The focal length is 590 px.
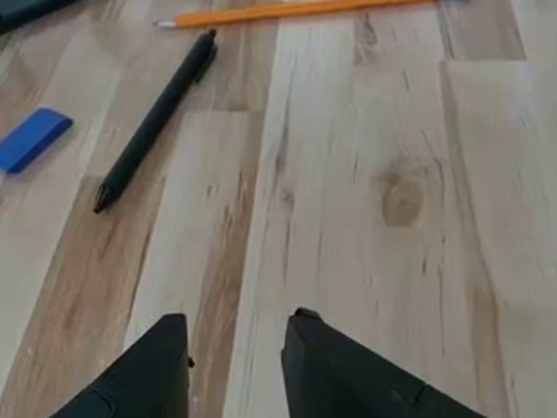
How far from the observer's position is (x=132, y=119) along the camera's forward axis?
30.6 centimetres

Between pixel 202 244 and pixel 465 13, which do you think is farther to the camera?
pixel 465 13

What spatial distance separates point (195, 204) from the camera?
267mm

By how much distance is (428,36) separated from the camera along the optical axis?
1.119 feet

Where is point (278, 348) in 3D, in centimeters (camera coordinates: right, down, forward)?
(0.0, 5.3, 22.0)

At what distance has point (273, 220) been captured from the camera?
26.0 cm

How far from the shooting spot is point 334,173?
0.277 m

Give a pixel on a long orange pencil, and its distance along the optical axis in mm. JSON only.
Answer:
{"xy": [314, 6], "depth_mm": 360}

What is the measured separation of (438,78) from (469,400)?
17.3cm

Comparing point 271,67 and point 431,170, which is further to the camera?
point 271,67

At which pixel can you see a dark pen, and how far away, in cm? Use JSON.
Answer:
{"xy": [154, 119], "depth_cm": 30.1}

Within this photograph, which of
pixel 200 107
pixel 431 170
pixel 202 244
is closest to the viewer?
pixel 202 244

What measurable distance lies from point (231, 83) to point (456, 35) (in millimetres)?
125

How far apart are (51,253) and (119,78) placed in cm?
12.4

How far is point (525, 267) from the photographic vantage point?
0.794 feet

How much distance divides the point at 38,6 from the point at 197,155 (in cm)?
17.7

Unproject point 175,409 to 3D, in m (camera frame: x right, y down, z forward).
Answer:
(-0.014, 0.027, 0.077)

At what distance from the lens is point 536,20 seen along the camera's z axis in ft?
1.133

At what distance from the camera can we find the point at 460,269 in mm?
242
